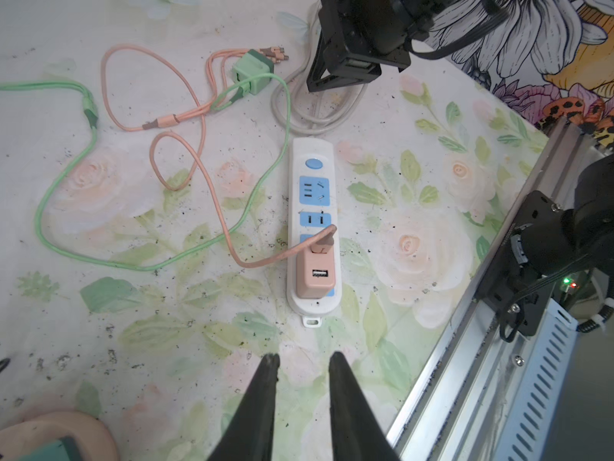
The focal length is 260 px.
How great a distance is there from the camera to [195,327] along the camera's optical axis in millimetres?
243

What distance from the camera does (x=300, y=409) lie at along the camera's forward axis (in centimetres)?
23.6

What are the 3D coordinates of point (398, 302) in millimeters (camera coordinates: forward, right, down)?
(290, 101, 73)

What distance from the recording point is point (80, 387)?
0.212 meters

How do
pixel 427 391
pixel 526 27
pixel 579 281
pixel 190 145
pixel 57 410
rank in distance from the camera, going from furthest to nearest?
pixel 526 27, pixel 579 281, pixel 190 145, pixel 427 391, pixel 57 410

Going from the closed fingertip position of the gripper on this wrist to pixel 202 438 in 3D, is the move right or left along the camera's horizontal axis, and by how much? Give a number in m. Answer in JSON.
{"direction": "left", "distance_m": 0.084}

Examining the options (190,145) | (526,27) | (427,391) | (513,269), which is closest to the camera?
(427,391)

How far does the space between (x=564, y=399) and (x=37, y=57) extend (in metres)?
0.720

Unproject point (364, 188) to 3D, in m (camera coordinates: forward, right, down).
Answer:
(0.335, 0.074, -0.052)

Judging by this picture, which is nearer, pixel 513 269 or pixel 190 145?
pixel 190 145

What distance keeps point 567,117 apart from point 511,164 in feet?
0.659

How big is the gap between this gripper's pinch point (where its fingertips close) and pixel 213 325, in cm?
17.7

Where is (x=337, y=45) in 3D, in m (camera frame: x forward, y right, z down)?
(0.217, 0.026, -0.148)

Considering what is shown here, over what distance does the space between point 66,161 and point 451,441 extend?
473 millimetres

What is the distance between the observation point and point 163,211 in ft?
0.904

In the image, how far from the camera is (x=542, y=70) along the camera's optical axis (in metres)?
0.458

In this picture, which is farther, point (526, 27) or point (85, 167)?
point (526, 27)

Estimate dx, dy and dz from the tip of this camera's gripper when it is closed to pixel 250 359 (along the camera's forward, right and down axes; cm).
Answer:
(14.6, -5.0, 6.3)

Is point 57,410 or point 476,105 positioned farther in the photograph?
point 476,105

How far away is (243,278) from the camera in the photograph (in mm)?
266

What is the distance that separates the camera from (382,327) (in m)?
0.277

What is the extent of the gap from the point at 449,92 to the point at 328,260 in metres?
0.405

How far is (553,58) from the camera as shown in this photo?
440mm

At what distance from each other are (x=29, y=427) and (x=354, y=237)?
0.986ft

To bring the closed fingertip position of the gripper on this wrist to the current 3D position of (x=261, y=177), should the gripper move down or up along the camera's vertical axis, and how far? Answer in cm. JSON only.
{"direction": "up", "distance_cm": 10.9}

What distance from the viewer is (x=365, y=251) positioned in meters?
0.303

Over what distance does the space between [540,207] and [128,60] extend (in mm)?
603
